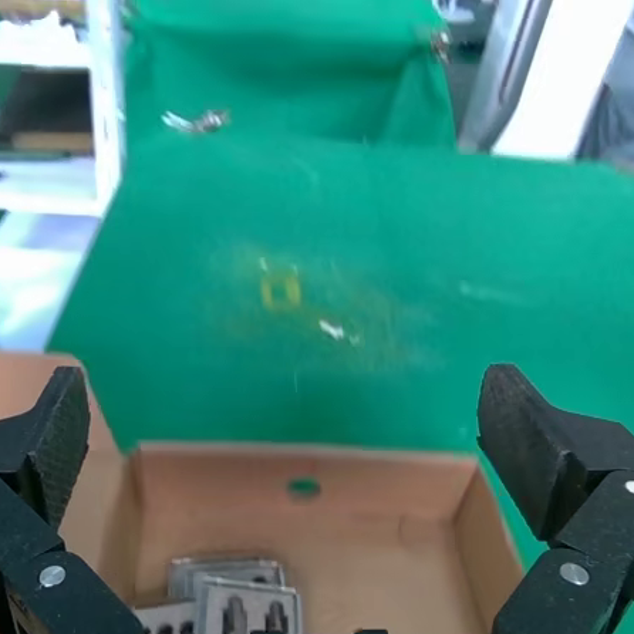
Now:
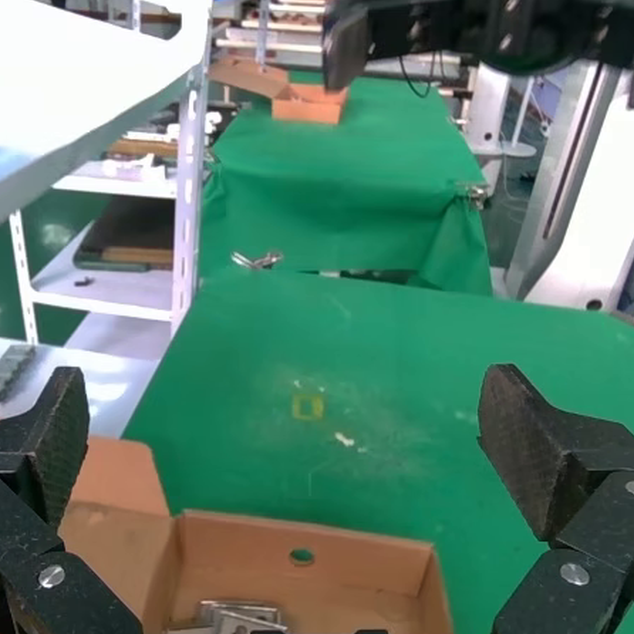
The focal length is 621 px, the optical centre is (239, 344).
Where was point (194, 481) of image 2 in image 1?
[144, 397]
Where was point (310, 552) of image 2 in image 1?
[314, 482]
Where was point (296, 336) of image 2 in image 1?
[256, 207]
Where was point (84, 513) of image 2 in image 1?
out of view
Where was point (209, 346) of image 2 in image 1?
[149, 225]
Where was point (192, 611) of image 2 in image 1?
[162, 575]
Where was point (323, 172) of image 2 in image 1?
[263, 22]
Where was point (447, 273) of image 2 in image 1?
[408, 135]
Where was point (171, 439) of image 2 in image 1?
[110, 348]
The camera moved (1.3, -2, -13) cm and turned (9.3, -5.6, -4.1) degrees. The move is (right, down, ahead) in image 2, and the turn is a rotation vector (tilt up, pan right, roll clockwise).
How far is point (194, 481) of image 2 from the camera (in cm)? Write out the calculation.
In image 1: (144, 397)
Lens distortion: small
Corrected for the turn = (144, 397) rotated by (-9.3, 5.6, 4.1) degrees = (197, 495)
Parallax in y = 495 − 481 = 14 px
Pixels from centre = 495 − 344 = 151 px
Depth = (focal length × move down − pixels from centre × move ahead) ÷ parallax = (621 × (-2) − 151 × (-13)) ÷ 14 = (-1242 − (-1963)) ÷ 14 = 721 ÷ 14 = 51.5 cm
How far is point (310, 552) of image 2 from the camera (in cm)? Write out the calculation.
In image 1: (314, 482)
Lens distortion: small
Corrected for the turn = (314, 482) rotated by (-9.3, 5.6, 4.1) degrees = (368, 604)
Parallax in x = 368 − 310 = 58 px
Pixels from centre = 368 − 239 = 129 px
Depth = (focal length × move right − pixels from centre × move ahead) ÷ parallax = (621 × 1.3 − 129 × (-13)) ÷ 58 = (807.3 − (-1677)) ÷ 58 = 2484.3 ÷ 58 = 42.8 cm
